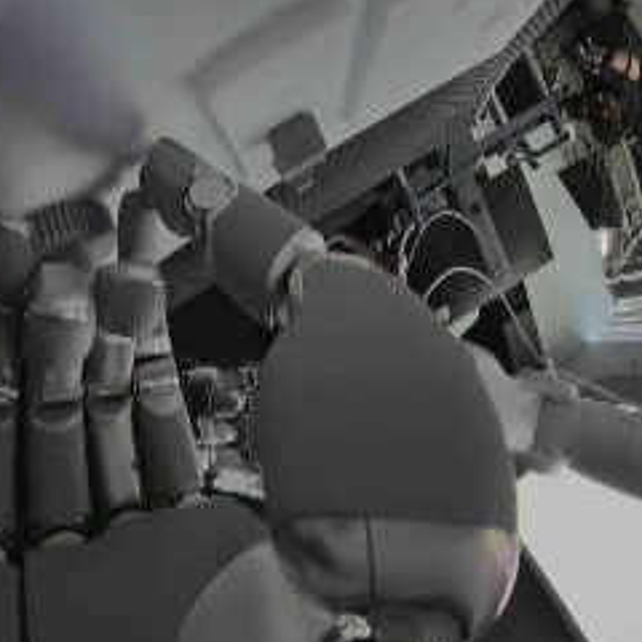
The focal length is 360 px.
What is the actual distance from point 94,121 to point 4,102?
29 millimetres

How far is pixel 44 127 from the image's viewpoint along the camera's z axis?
2.64 inches

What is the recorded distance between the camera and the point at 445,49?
0.591ft

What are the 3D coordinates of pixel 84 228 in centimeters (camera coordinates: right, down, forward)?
(-8.0, -2.5, 10.3)

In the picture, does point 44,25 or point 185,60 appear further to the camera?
point 185,60

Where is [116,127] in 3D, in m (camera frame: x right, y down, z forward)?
(-0.058, -0.047, 0.088)

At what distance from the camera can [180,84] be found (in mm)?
92

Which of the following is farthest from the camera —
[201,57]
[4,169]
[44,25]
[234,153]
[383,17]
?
[234,153]

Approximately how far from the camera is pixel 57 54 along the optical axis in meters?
0.054

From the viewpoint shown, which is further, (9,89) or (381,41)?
(381,41)

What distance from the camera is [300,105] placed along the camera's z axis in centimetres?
14.6

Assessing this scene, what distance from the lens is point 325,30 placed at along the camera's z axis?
3.97 inches

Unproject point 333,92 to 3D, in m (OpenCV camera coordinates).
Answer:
(0.009, -0.083, 0.155)

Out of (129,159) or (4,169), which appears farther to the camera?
(129,159)

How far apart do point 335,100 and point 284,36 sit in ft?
0.246

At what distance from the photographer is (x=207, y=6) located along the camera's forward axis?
0.242 ft

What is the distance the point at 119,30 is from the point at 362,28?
9.5 centimetres

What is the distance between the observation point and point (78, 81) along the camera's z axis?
0.065 metres

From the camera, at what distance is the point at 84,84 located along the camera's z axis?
2.62 inches

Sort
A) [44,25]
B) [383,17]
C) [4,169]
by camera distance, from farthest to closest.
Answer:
[383,17]
[4,169]
[44,25]

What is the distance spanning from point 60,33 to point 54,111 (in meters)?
0.021

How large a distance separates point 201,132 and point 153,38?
0.173 feet

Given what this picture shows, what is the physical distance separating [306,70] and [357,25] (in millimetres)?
26
